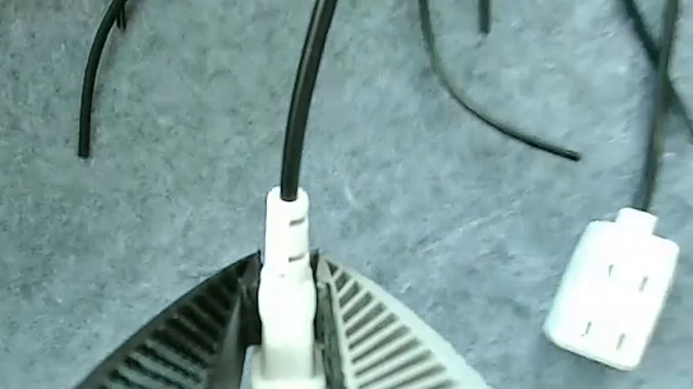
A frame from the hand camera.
> What is the real-world size of the white connector @ [615, 286] at its longest? No need to be exact.
57 mm
> Camera distance of the white connector @ [615, 286]? No need to be exact.
207 mm
